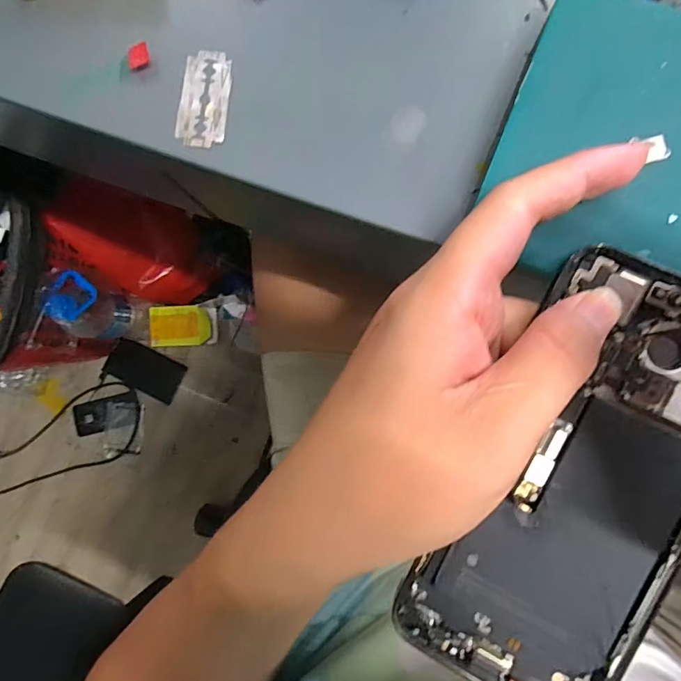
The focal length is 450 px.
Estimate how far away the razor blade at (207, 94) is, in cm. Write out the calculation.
Endpoints: (212, 51), (199, 148)
True span: about 4.3 cm
Span in the image = sqrt((212 - 199)^2 + (148 - 51)^2) = 98 px
Depth = focal length * true span / span in the image = 450 * 4.3 / 98 = 19.7 cm
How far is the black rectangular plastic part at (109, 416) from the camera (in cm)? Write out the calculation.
Endpoints: (73, 419), (138, 402)
True span: about 14.1 cm
Span in the image = sqrt((138 - 73)^2 + (419 - 402)^2) = 67 px
Depth = focal length * true span / span in the image = 450 * 14.1 / 67 = 94.7 cm
